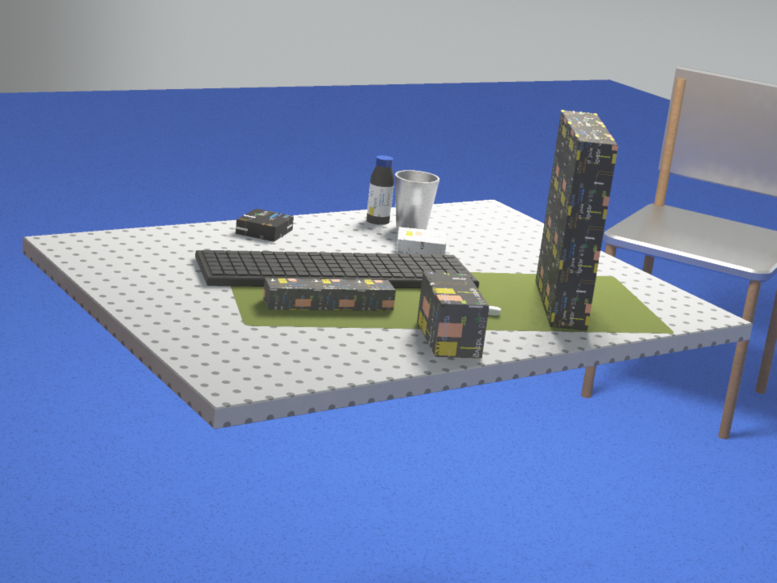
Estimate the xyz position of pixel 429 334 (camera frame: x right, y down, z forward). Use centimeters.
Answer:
(5.8, 6.1, 200.4)

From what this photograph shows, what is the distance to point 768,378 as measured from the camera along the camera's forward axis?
4088mm

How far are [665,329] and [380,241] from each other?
53.2 centimetres

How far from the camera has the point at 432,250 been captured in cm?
238.0

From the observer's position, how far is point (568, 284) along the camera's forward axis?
2.11 metres

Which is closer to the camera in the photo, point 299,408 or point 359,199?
point 299,408

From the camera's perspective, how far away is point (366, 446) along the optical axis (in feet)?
11.10

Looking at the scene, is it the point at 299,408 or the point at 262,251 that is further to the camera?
the point at 262,251

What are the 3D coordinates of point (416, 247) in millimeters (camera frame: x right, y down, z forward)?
(47, -74, 2379)

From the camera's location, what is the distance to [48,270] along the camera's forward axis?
2178 mm

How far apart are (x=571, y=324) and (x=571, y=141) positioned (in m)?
0.27

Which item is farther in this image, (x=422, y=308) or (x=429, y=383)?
(x=422, y=308)

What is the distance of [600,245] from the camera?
208.6 centimetres

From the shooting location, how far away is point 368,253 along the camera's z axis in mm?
2312

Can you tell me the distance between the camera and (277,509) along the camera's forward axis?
3.05 meters

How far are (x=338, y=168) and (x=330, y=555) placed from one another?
3.08 meters

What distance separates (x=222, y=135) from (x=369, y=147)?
638mm
